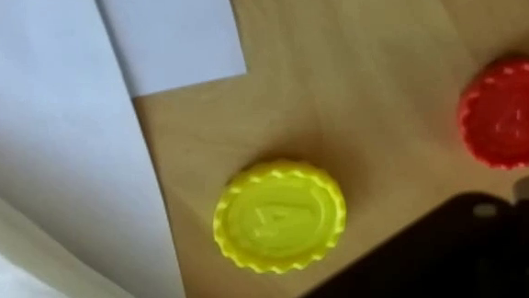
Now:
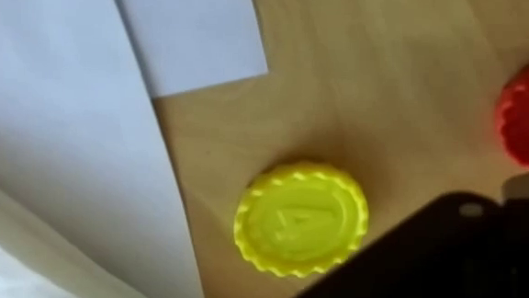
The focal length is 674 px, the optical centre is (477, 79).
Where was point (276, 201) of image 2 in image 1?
[255, 199]
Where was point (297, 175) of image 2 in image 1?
[275, 173]
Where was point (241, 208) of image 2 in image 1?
[221, 205]
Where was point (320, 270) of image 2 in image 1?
[300, 267]
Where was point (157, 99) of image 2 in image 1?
[137, 98]
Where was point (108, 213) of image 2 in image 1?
[90, 209]
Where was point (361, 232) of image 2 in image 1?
[339, 229]
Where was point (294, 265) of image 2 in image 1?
[272, 261]
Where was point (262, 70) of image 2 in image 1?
[240, 70]
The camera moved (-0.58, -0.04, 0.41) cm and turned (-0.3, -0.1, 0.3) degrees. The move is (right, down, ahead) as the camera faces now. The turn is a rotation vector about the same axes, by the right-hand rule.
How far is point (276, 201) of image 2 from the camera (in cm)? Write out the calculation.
In image 1: (255, 199)
Lens distortion: small
Without the rotation = (255, 199) rotated by (0.3, 0.1, -0.3) degrees = (257, 196)
Disparity in x = 257 - 276 = -19 px
Pixels from centre = 257 - 477 = -220 px
Depth = (focal length * move right - pixels from centre * move ahead) / disparity = (674 * (-0.58) - (-220) * 0.41) / (-19) = (-390.92 - (-90.2)) / (-19) = -300.72 / (-19) = 15.8 cm
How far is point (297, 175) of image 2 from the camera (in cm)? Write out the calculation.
In image 1: (275, 173)
Lens distortion: small
Without the rotation = (275, 173) rotated by (0.3, 0.1, -0.3) degrees = (277, 170)
Disparity in x = 277 - 297 = -20 px
Pixels from centre = 277 - 477 = -200 px
Depth = (focal length * move right - pixels from centre * move ahead) / disparity = (674 * (-0.58) - (-200) * 0.41) / (-20) = (-390.92 - (-82)) / (-20) = -308.92 / (-20) = 15.4 cm
